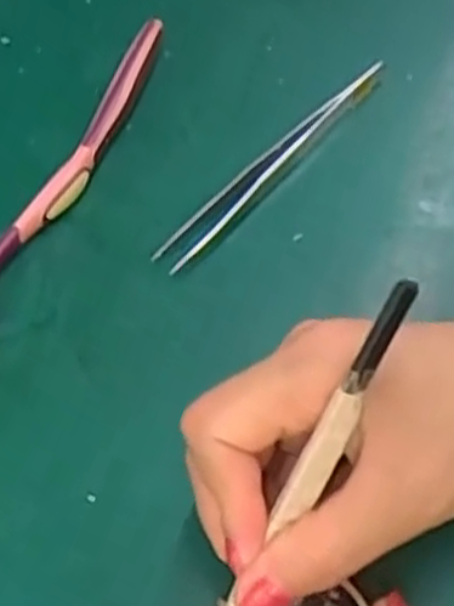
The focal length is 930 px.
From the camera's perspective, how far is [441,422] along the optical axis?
0.245 m

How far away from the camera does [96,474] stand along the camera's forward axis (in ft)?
0.978

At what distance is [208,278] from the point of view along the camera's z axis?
0.336 m

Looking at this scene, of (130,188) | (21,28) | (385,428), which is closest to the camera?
(385,428)

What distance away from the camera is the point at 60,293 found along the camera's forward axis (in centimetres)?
33.5

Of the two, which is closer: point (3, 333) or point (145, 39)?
point (3, 333)

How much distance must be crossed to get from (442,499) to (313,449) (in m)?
0.038

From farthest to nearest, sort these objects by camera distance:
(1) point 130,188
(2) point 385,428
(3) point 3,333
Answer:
1. (1) point 130,188
2. (3) point 3,333
3. (2) point 385,428

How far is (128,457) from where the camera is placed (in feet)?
0.983

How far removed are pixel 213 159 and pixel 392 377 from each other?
154 mm

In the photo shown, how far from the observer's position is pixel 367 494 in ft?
0.797

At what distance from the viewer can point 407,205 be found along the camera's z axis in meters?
0.352

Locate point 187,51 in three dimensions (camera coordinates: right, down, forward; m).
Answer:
(-0.017, -0.108, 0.400)

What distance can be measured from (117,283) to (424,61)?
0.162m

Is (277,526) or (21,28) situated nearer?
(277,526)

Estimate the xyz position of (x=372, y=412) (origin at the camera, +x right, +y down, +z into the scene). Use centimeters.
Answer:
(3.8, 2.9, 24.3)

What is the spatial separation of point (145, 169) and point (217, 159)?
0.096 feet

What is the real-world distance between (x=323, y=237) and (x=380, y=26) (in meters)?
0.109

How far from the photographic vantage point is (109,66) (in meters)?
0.396

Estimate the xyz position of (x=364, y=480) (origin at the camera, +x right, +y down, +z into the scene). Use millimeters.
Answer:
(36, 46, 243)

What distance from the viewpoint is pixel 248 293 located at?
13.07 inches

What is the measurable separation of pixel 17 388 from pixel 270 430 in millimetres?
111

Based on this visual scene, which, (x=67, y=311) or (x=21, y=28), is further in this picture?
(x=21, y=28)
